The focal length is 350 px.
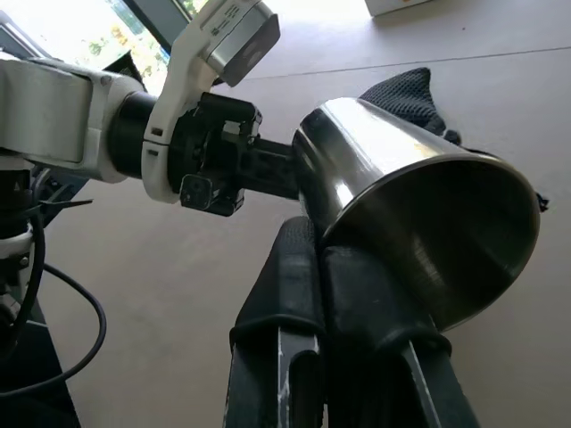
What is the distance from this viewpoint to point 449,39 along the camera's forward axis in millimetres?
301

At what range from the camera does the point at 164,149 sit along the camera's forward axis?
17.1 centimetres

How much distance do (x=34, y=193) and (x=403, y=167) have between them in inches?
9.02

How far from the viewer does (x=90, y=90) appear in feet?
0.575

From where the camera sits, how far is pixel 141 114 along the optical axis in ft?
0.579

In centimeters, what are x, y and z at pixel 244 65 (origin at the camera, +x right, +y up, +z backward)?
(-1.8, 7.7, -18.2)

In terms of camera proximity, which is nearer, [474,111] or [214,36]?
[214,36]

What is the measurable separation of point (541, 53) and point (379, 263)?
0.844 ft

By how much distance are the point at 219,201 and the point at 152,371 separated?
5.71 inches

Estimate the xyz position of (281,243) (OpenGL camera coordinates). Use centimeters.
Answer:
(0.0, -0.6, -7.5)

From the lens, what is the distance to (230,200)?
0.622ft

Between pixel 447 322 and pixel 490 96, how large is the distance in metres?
0.195

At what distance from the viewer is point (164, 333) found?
0.266 metres

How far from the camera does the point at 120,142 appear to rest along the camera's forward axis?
0.586 feet

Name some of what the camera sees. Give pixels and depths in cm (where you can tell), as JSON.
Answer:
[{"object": "pouch", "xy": [407, 92], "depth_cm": 28.1}, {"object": "cup", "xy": [420, 214]}]

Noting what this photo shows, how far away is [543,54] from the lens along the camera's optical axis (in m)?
0.234

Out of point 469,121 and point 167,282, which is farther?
point 167,282

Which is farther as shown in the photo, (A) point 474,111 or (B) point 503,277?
(A) point 474,111
